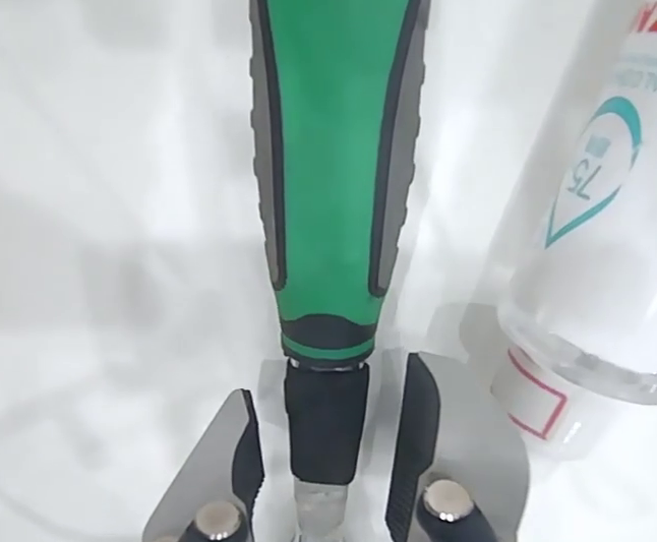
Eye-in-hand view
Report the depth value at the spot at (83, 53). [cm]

Estimated at 11.7 cm.

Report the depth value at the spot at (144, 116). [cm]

Estimated at 12.1 cm.

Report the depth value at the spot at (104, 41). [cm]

Estimated at 11.6 cm.

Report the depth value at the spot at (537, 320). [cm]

Estimated at 9.8 cm.

